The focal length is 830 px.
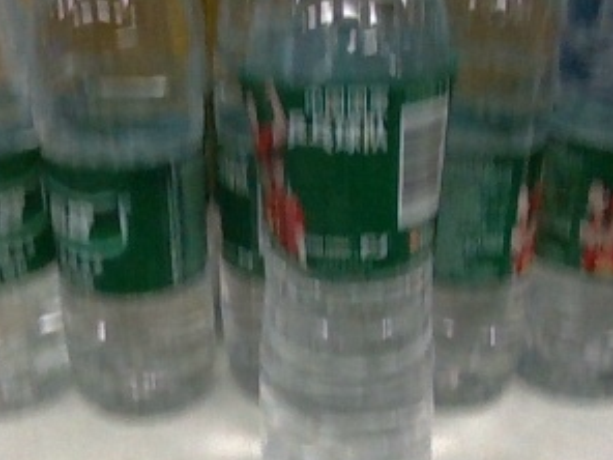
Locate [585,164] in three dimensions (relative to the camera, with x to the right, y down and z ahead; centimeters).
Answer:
(10.4, -2.4, 31.7)

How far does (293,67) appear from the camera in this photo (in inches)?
8.90

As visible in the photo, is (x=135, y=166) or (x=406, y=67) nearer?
(x=406, y=67)

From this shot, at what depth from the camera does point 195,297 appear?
33.0 centimetres

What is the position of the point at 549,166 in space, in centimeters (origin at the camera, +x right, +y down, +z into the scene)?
(9.4, -2.3, 32.6)

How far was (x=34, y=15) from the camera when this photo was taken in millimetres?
299

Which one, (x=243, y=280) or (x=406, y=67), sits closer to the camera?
(x=406, y=67)

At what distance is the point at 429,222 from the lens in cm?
24.5

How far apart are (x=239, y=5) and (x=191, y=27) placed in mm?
21

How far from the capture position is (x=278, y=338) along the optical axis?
0.265 metres

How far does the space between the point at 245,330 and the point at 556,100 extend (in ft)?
0.491

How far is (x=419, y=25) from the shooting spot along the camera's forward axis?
0.746 feet

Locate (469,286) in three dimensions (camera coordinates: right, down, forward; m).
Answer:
(0.063, 0.023, 0.323)

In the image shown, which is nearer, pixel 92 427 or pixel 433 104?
pixel 433 104

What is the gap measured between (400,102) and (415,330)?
0.248 ft

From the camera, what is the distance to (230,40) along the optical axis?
0.299 m

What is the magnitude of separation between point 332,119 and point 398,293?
0.186 feet

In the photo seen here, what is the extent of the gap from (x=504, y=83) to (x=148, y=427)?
19.3 cm

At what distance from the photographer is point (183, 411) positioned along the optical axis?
1.136 ft

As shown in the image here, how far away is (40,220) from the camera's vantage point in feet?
1.065

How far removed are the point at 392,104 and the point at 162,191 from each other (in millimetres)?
113
